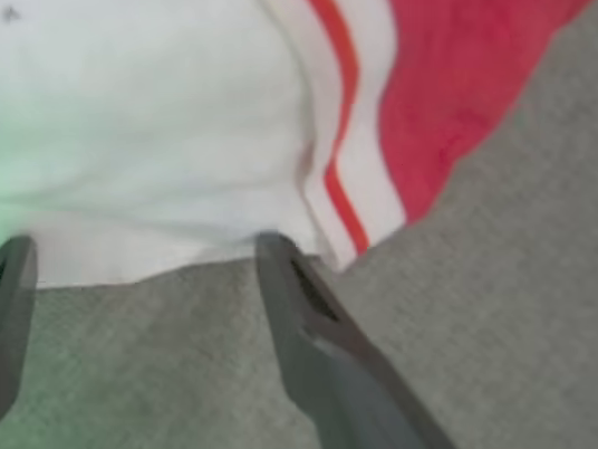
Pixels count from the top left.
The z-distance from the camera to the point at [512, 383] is 144 mm.
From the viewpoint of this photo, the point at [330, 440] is 81 mm away.
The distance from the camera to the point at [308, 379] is 86 mm.
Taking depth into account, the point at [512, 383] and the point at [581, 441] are 24 mm apart.
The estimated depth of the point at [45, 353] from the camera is 107 mm.
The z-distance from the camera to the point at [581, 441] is 152 mm.
